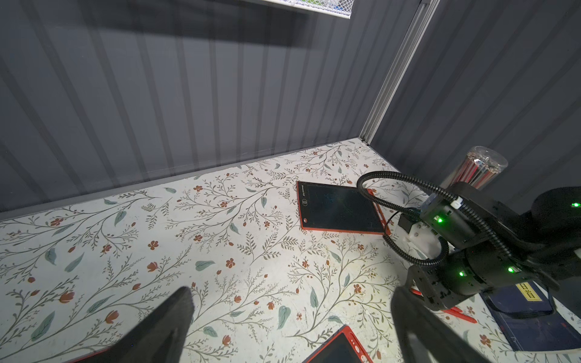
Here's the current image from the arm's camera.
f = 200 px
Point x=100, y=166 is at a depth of 42 cm.
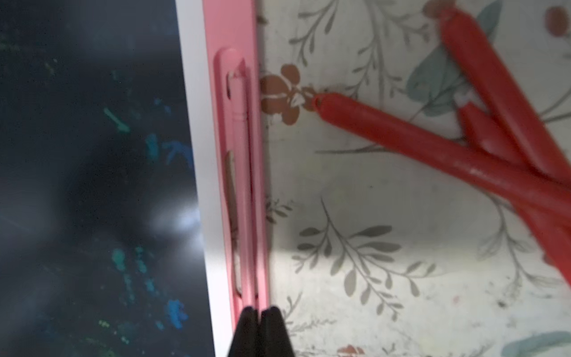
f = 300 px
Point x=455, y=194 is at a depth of 10 cm.
